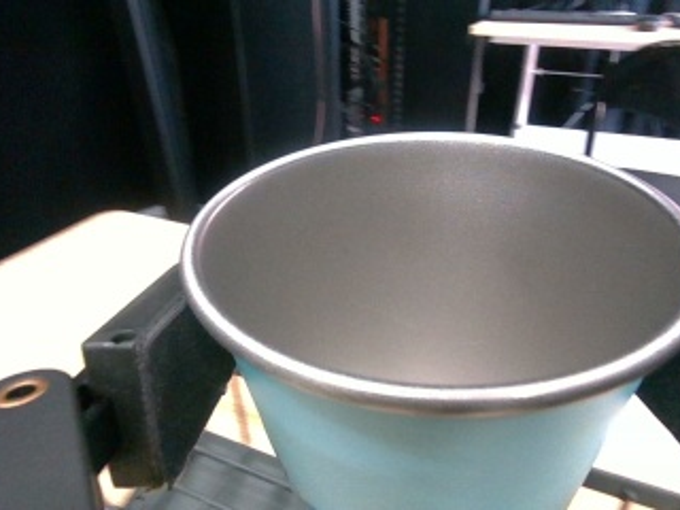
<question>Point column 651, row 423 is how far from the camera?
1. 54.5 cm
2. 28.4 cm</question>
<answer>2.</answer>
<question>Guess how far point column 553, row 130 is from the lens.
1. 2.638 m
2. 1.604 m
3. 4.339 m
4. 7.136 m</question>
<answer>2.</answer>
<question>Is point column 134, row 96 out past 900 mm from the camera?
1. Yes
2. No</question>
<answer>1.</answer>
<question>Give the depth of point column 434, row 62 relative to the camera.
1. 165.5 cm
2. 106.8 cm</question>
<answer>1.</answer>
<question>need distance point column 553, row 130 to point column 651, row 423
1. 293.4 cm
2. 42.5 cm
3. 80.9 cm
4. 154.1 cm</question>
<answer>4.</answer>
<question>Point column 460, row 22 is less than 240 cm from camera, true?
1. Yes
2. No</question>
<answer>1.</answer>
